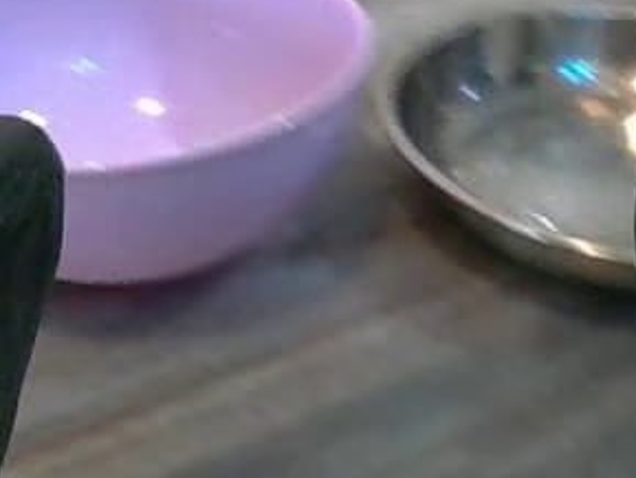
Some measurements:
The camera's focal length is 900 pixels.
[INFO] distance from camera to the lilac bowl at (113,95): 29.9 cm
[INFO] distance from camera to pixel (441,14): 41.1 cm
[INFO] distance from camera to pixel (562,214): 28.0 cm
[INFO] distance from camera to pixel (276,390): 22.9 cm
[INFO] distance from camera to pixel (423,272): 26.1 cm
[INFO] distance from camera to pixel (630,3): 42.1 cm
